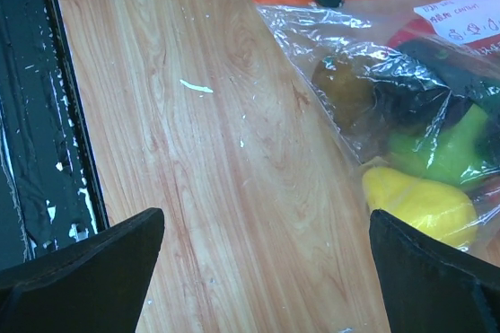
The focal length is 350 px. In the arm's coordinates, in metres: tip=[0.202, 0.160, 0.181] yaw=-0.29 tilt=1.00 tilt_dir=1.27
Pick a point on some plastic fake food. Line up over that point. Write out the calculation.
Plastic fake food: pixel (425, 206)
Going straight down, the gripper lands at: (268, 219)
Error right in the picture ≈ 0.106 m
Error up in the picture ≈ 0.010 m
Picture right, in the arm's axes = (cos(yaw), sin(yaw)) = (cos(-0.29), sin(-0.29)) = (0.958, -0.286)
Picture up, in the arm's axes = (-sin(yaw), cos(yaw)) = (0.286, 0.958)
Move = error right · picture right + error up · picture up = 0.106 · (0.958, -0.286) + 0.010 · (0.286, 0.958) = (0.104, -0.021) m
Goal = tip + move = (0.202, 0.160) + (0.104, -0.021) = (0.306, 0.139) m
Length of the move = √(0.104² + (-0.021)²) = 0.106 m
Lined up already (within 0.02 m)? 0.106 ≥ 0.02, so no
